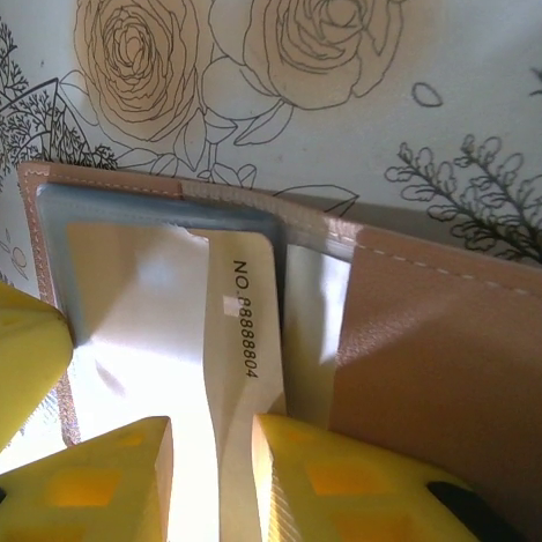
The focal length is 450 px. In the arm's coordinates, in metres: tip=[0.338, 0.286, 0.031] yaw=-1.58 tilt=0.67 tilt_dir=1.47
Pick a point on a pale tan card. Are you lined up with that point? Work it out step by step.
Pale tan card: at (240, 323)
Where the gripper would land if lowered vertically: (230, 421)
Error right in the picture ≈ 0.001 m
Error up in the picture ≈ 0.023 m
Picture right, in the arm's axes = (cos(yaw), sin(yaw)) = (cos(-1.58), sin(-1.58)) = (-0.009, -1.000)
Picture up, in the arm's axes = (-sin(yaw), cos(yaw)) = (1.000, -0.009)
Move = error right × picture right + error up × picture up = 0.001 × (-0.009, -1.000) + 0.023 × (1.000, -0.009) = (0.023, -0.001) m
New position = tip + move = (0.338, 0.286) + (0.023, -0.001) = (0.361, 0.285) m
Distance to move = √(0.023² + (-0.001)²) = 0.023 m
Lined up (within 0.02 m)? 0.023 ≥ 0.02, so no
